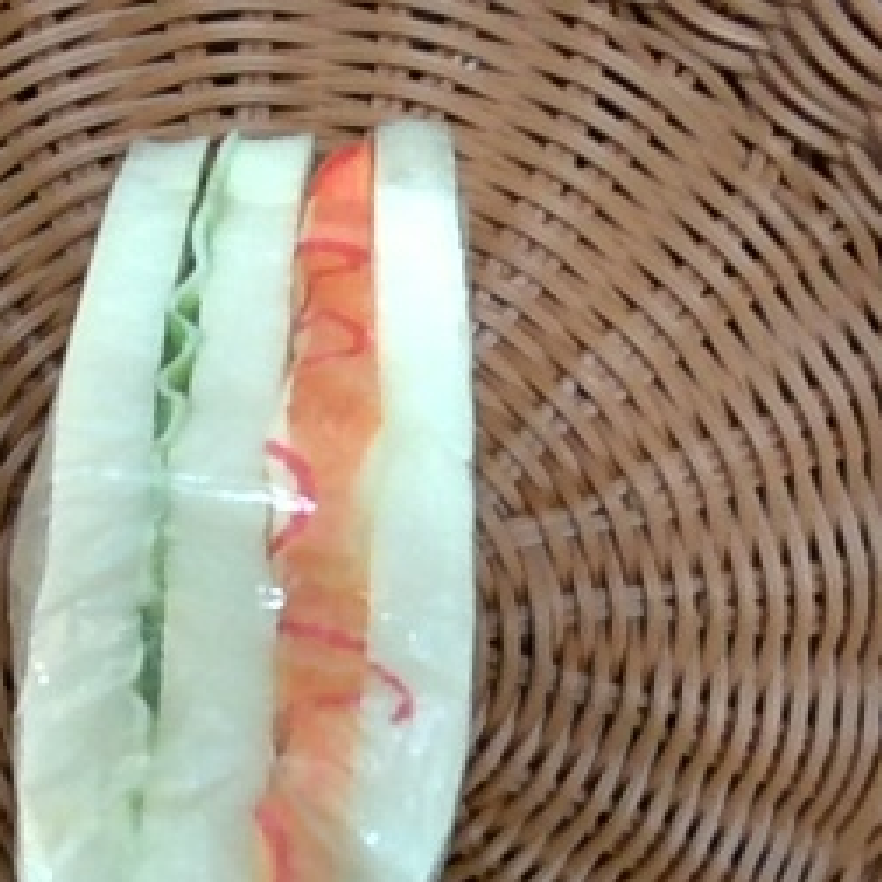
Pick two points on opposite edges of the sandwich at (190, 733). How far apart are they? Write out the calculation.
Actual span ≈ 4.7 cm
Opposite edges: (15, 733), (470, 733)
Apparent span = 470 - 15 = 455 px
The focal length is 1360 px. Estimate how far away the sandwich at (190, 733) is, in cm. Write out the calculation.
Distance = focal length · actual span / apparent span = 1360 · 4.7 / 455 = 14.0 cm
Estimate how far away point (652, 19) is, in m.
0.21
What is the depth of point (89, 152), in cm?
21.1
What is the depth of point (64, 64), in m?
0.21
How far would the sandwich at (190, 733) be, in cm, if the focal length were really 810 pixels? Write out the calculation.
Distance = focal length · actual span / apparent span = 810 · 4.7 / 455 = 8.4 cm
